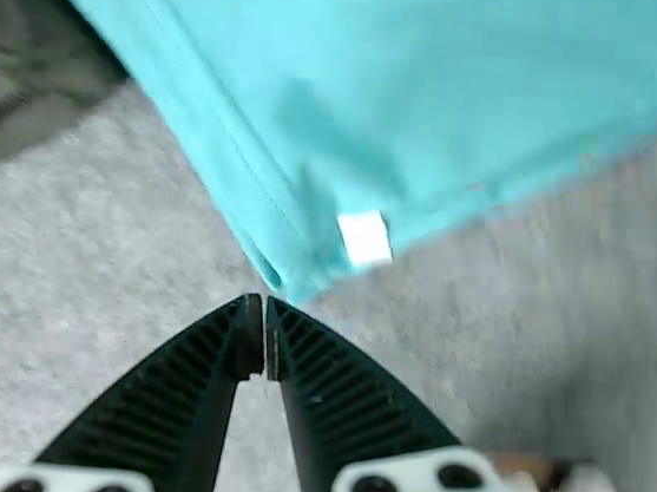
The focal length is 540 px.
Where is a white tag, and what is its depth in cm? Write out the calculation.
Location: (365, 238)
Edges: (359, 214), (371, 266)
Span in pixels = sqrt((371 - 359)^2 + (266 - 214)^2) = 53 px
Real span: about 1.9 cm
Depth = focal length * real span / span in pixels = 540 * 1.9 / 53 = 19.4 cm
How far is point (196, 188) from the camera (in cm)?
19.2
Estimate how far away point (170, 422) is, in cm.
8.8
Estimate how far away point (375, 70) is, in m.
0.174
